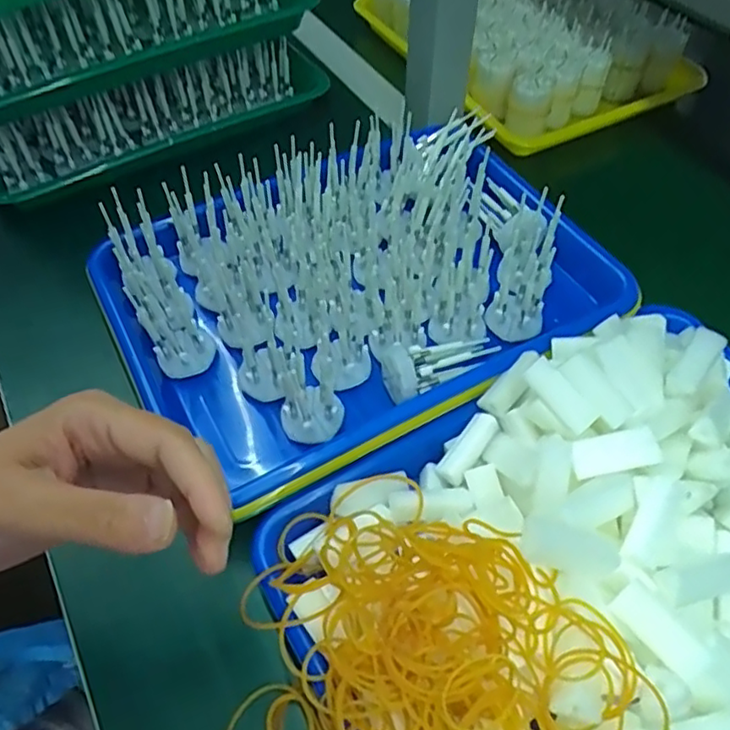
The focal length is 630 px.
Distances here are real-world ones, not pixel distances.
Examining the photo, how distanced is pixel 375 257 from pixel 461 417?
5.38 inches

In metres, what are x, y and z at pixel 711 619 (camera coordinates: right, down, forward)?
(0.169, 0.124, 0.309)

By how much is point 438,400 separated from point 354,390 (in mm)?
61

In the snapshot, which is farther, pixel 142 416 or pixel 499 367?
pixel 499 367

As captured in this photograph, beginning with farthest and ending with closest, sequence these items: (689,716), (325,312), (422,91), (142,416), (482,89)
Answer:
(482,89) > (422,91) > (325,312) > (689,716) > (142,416)

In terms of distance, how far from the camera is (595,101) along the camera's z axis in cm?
62.9

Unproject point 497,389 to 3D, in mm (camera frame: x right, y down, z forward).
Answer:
(80, 15, 384)

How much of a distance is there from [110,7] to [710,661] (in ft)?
1.821

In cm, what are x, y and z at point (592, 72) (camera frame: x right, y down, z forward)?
(21.4, -27.6, 59.6)

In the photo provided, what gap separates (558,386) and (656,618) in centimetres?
12.5

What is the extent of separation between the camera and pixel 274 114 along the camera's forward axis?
1.996 ft

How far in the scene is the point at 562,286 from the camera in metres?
0.452

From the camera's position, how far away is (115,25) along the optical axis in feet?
1.641

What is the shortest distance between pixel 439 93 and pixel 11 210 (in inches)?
14.97

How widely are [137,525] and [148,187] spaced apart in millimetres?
452

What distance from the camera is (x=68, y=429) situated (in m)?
0.240

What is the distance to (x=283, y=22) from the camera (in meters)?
0.550

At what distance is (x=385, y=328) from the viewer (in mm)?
424

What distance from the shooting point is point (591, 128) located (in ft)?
2.012

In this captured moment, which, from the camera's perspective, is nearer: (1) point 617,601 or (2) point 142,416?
(2) point 142,416

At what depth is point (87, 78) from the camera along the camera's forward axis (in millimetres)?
498

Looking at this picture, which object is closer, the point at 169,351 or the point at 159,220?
the point at 169,351

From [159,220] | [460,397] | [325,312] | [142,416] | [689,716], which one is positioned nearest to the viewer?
[142,416]
